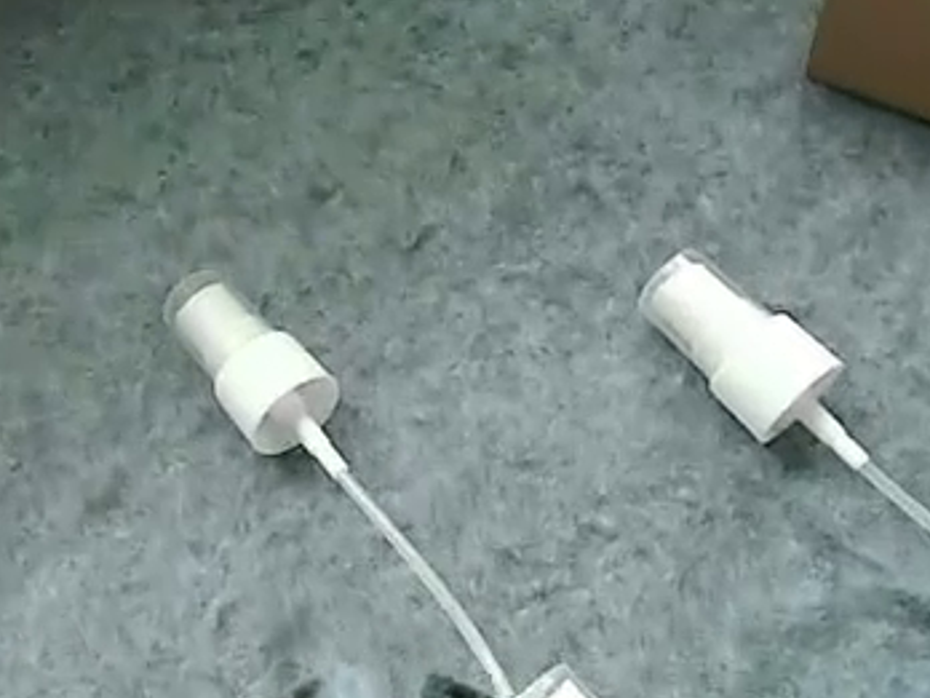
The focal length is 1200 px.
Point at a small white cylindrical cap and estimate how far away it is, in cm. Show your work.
Location: (765, 365)
Endpoints: (664, 266), (805, 407)
Size in pixels = √((805 − 664)² + (407 − 266)²) = 199 px
Physical size ≈ 4.3 cm
Distance from the camera = focal length × physical size / size in pixels = 1200 × 4.3 / 199 = 25.9 cm
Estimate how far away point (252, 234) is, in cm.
29.3
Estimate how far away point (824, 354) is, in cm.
24.7
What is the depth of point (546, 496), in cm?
26.4
